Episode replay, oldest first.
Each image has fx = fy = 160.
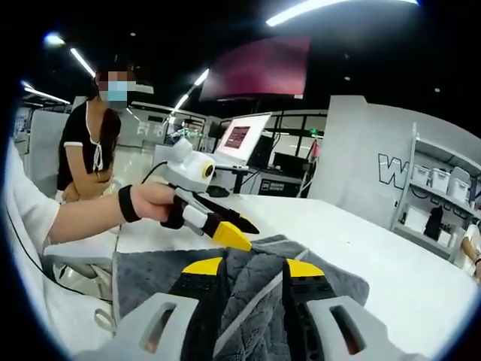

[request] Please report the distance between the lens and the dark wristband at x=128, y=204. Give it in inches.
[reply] 8.1 in
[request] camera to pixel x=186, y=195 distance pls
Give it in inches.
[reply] 8.6 in
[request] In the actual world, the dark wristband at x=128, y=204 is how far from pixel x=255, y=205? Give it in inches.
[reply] 18.0 in
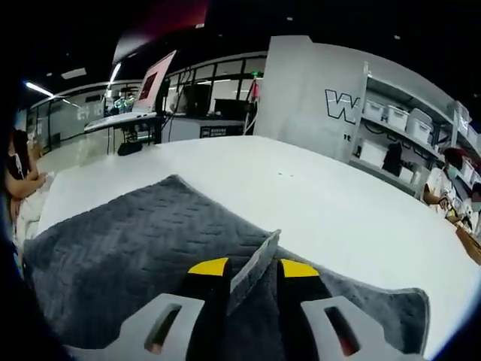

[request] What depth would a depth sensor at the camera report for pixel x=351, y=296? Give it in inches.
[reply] 4.6 in
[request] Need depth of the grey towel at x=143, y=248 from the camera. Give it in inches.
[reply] 5.3 in
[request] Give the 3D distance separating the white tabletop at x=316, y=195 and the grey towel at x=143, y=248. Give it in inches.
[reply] 13.2 in
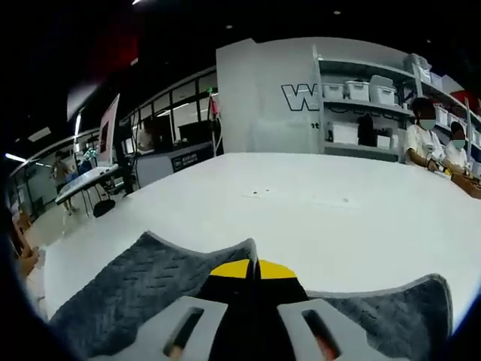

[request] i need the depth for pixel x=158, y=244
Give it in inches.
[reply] 8.5 in
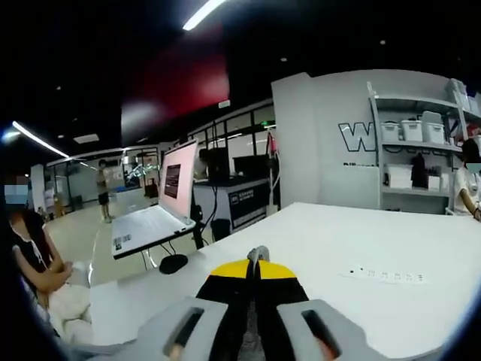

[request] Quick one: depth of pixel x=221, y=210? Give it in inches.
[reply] 88.0 in
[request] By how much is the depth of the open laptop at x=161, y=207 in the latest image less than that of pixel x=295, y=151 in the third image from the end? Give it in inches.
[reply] 6.4 in
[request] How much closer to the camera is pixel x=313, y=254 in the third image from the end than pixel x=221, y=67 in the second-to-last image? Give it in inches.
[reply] 78.7 in
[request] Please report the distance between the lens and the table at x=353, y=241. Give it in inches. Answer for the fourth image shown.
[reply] 17.8 in
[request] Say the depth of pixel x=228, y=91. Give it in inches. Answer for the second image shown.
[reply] 135.5 in
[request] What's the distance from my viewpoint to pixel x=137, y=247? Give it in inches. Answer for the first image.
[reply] 8.1 in
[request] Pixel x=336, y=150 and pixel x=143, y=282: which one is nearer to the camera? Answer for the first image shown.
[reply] Pixel x=143, y=282
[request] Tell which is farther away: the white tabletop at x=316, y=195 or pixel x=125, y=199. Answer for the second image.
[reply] The white tabletop at x=316, y=195
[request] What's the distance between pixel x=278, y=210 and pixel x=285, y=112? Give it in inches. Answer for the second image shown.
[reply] 97.1 in
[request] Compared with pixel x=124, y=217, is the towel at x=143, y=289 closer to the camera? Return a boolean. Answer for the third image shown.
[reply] True
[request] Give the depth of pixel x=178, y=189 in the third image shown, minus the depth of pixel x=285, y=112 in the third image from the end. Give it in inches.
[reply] -72.1 in
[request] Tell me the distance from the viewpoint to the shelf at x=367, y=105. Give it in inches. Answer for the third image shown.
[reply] 50.8 in
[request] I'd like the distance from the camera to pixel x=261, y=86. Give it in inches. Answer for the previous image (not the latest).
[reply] 85.5 in
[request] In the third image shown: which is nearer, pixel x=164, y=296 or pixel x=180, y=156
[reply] Pixel x=164, y=296
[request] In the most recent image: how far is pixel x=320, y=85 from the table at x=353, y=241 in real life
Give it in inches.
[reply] 103.1 in
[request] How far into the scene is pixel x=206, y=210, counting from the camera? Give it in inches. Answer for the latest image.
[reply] 97.1 in
